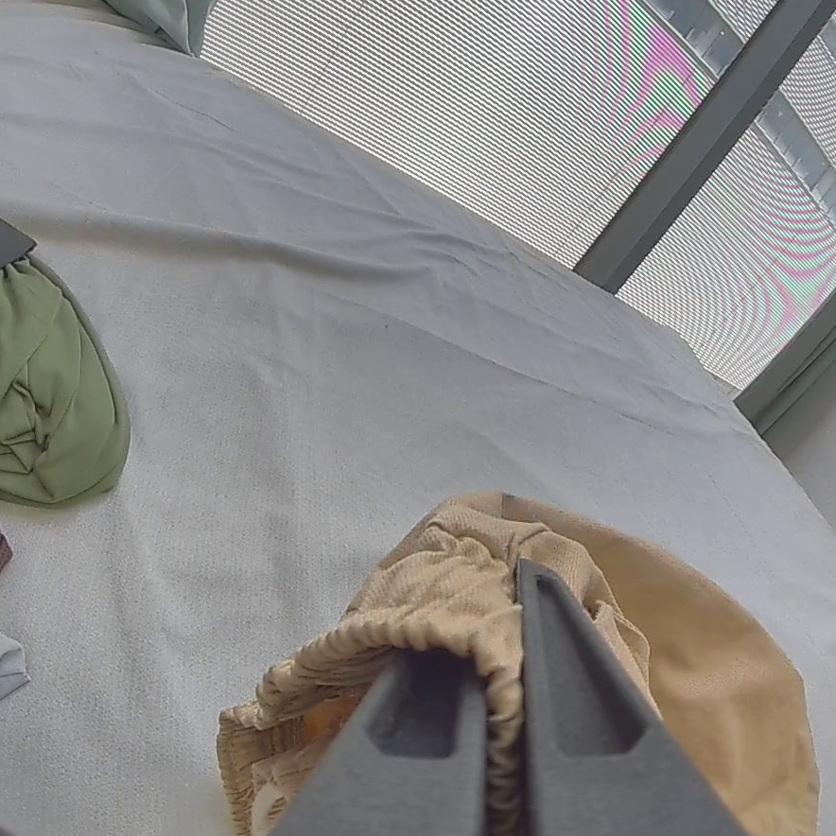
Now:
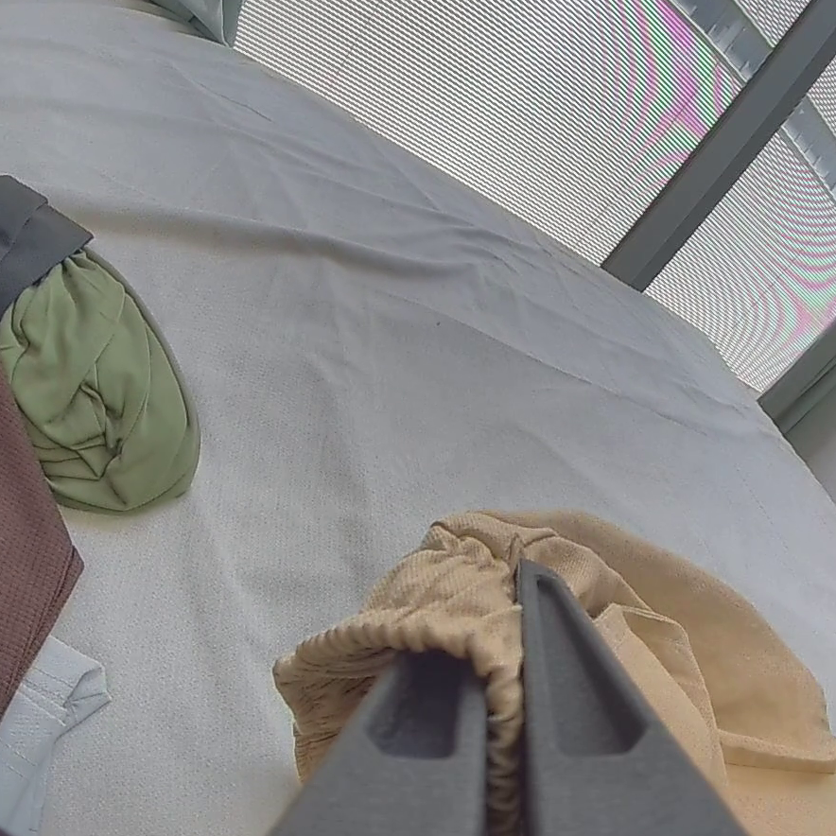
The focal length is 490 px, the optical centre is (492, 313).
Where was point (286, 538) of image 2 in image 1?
[209, 534]
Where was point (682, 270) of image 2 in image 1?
[656, 269]
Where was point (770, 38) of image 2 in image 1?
[743, 36]
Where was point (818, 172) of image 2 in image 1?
[794, 169]
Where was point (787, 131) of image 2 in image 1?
[761, 128]
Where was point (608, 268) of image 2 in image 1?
[579, 269]
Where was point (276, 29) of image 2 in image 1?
[244, 38]
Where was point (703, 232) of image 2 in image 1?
[674, 233]
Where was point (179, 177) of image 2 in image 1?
[130, 186]
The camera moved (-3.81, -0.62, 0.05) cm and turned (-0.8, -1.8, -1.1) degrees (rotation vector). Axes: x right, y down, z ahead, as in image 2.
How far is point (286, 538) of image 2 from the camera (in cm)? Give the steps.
Match in image 1: (209, 534)
Lens distortion: too large to triangulate
Depth by eye ≈ 23.2 cm
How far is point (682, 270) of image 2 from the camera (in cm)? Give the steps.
Match in image 1: (656, 269)
Lens distortion: small
Corrected for the turn = (656, 269) rotated by (0.8, 1.8, 1.1) degrees = (674, 265)
Shift in x = 674 − 682 = -8 px, too small to triangulate
Depth by eye ≈ 150.7 cm
